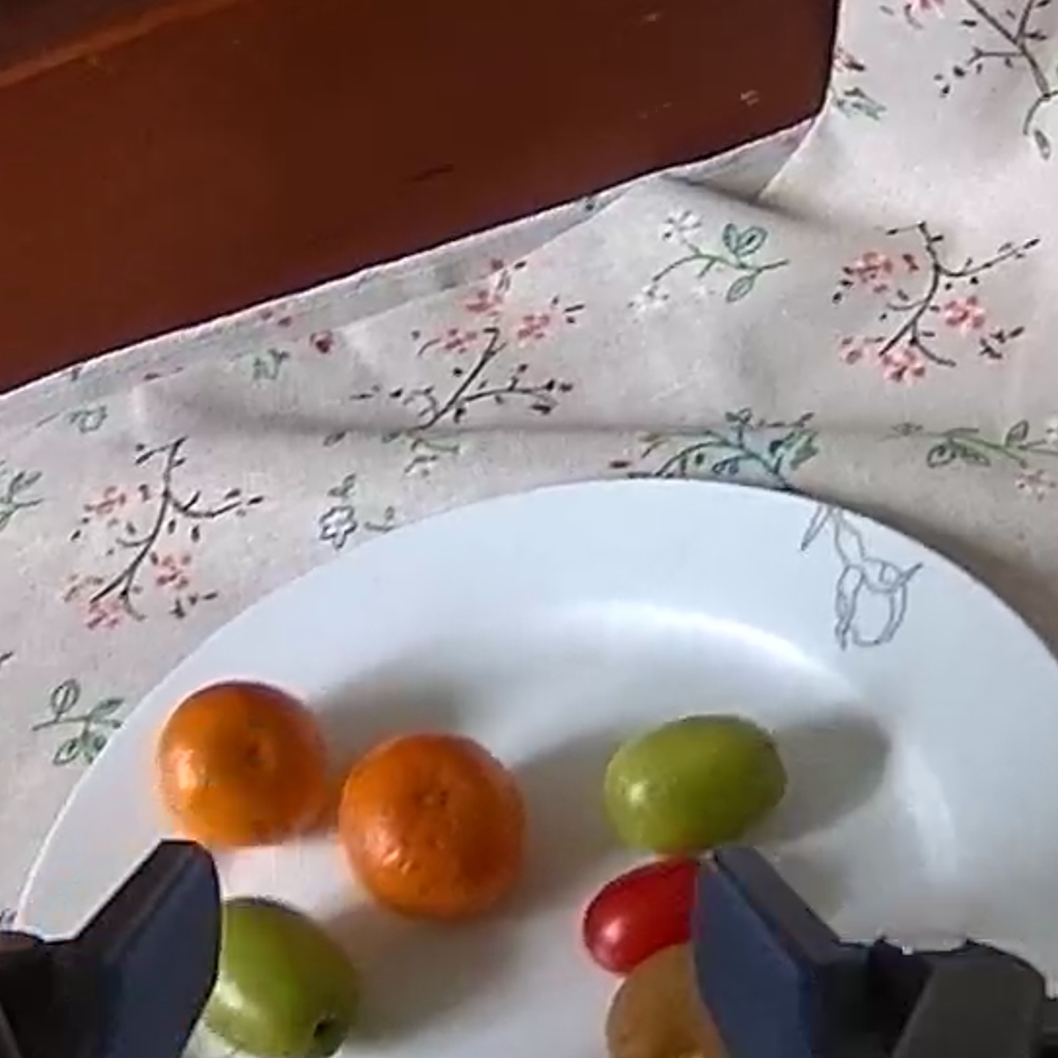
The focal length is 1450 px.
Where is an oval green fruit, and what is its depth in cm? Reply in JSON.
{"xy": [689, 786], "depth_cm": 24.1}
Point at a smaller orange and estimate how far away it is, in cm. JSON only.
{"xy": [236, 751], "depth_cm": 26.6}
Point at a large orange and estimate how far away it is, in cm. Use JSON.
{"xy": [430, 811], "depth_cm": 24.4}
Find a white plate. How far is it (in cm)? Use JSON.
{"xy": [561, 619], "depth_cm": 29.8}
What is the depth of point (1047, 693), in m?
0.239
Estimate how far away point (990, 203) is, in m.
0.343
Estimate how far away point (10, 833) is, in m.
0.309
